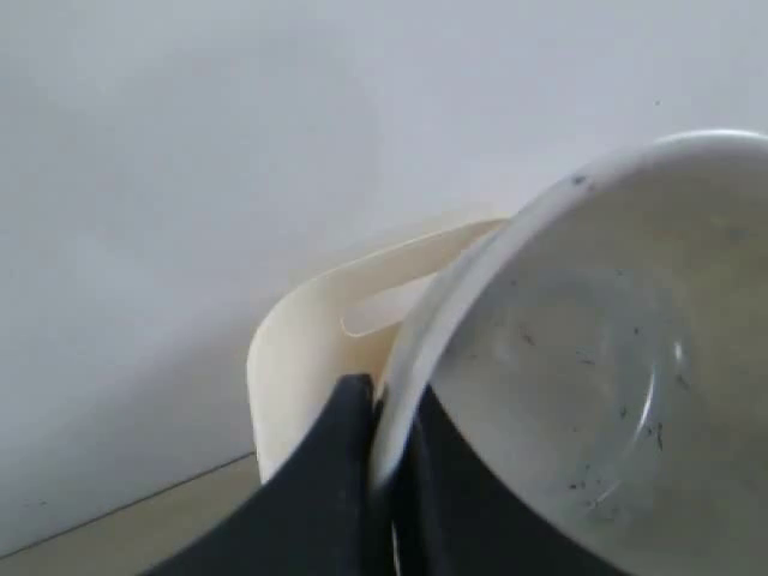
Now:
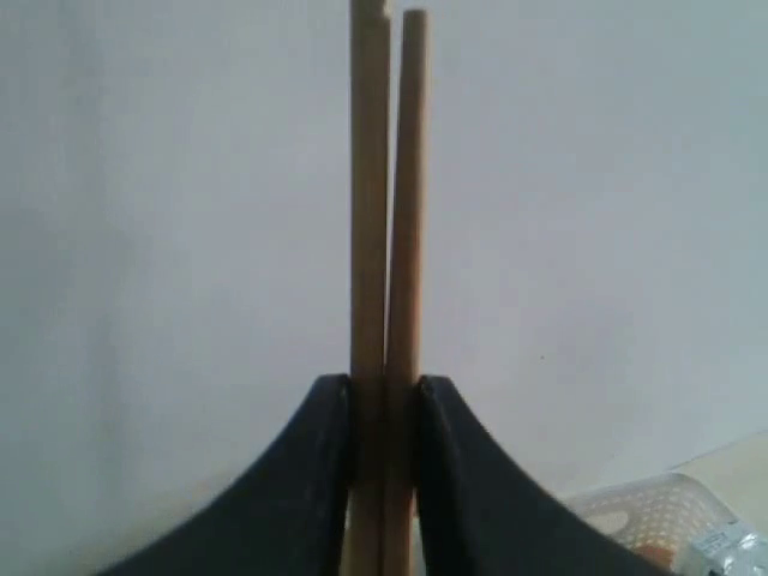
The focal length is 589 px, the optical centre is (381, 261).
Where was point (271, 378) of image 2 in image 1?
[331, 155]
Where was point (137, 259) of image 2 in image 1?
[137, 23]
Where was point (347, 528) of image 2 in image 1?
moved
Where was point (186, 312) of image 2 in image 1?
[214, 85]
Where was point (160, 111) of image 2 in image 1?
out of view
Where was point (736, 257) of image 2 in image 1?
out of view
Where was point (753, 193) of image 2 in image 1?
out of view
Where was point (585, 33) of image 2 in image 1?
out of view
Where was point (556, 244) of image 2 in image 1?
out of view
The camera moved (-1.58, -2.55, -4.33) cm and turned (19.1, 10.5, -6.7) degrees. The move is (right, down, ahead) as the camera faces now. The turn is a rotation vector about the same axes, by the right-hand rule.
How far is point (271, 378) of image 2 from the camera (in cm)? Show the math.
In image 1: (331, 155)
Lens distortion: small
Corrected for the turn = (331, 155) rotated by (-19.1, -10.5, 6.7) degrees = (221, 341)
Disparity in x = 221 - 271 = -50 px
Pixels from centre = 221 - 381 = -160 px
Depth = (focal length * move right - pixels from centre * move ahead) / disparity = (589 * (-1.58) - (-160) * (-4.33)) / (-50) = (-930.62 - 692.8) / (-50) = -1623.42 / (-50) = 32.5 cm
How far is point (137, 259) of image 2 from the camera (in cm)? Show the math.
In image 1: (137, 23)
Lens distortion: small
Corrected for the turn = (137, 23) rotated by (-19.1, -10.5, 6.7) degrees = (46, 187)
Disparity in x = 46 - 137 = -91 px
Pixels from centre = 46 - 381 = -335 px
Depth = (focal length * move right - pixels from centre * move ahead) / disparity = (589 * (-1.58) - (-335) * (-4.33)) / (-91) = (-930.62 - 1450.55) / (-91) = -2381.17 / (-91) = 26.2 cm
